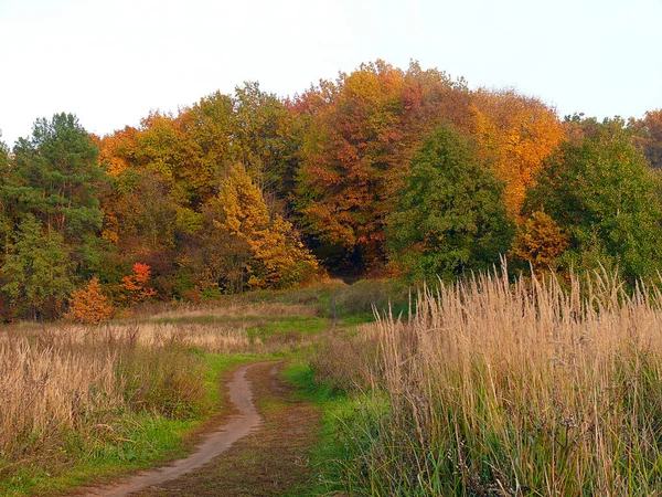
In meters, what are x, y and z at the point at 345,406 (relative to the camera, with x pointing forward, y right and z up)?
(12.95, 0.28, -2.97)

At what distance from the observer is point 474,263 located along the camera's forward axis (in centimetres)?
3641

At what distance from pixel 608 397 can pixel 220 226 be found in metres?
52.2

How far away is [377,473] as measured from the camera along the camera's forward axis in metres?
6.34

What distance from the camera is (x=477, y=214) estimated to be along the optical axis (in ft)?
121

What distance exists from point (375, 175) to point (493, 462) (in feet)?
166

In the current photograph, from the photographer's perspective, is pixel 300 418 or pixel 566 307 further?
pixel 300 418

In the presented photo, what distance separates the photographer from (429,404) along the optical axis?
20.6 feet

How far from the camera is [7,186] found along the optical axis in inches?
2124

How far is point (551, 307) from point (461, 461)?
5.49ft

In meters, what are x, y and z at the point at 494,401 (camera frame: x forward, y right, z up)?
(5.64, 1.34, -1.25)

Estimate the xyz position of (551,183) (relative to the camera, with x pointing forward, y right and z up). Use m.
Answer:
(34.06, 10.86, 3.18)

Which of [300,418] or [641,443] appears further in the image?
[300,418]

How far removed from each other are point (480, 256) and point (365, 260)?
78.7ft

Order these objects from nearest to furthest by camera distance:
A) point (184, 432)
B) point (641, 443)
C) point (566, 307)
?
point (641, 443) → point (566, 307) → point (184, 432)

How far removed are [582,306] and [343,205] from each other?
50309 mm

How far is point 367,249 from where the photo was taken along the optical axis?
59312 millimetres

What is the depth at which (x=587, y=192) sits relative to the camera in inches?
1208

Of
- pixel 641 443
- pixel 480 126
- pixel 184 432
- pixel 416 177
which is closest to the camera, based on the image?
pixel 641 443

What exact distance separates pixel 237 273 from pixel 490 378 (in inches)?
2055

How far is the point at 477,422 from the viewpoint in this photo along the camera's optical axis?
582 cm

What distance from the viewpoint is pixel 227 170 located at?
60219mm

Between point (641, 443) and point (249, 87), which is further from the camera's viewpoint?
point (249, 87)
